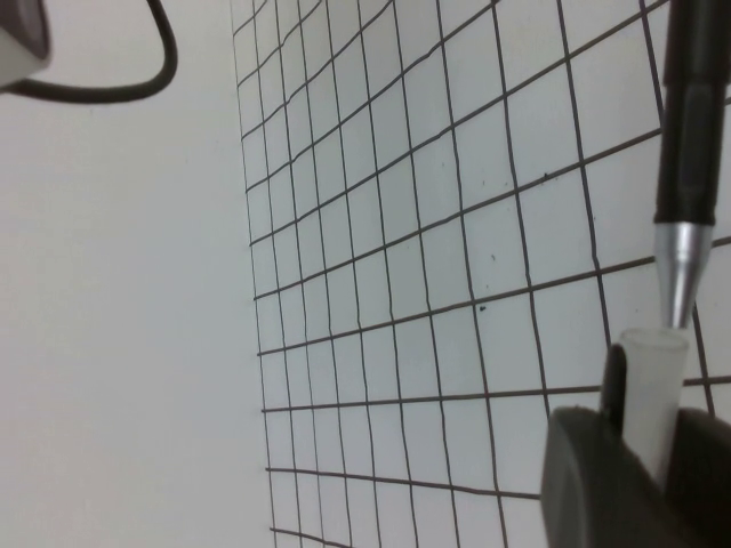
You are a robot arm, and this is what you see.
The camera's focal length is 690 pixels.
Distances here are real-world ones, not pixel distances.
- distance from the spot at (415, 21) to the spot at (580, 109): 14.6 cm
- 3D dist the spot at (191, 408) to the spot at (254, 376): 6.1 cm
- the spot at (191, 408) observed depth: 54.5 cm
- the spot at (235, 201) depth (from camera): 60.7 cm
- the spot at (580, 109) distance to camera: 30.2 cm
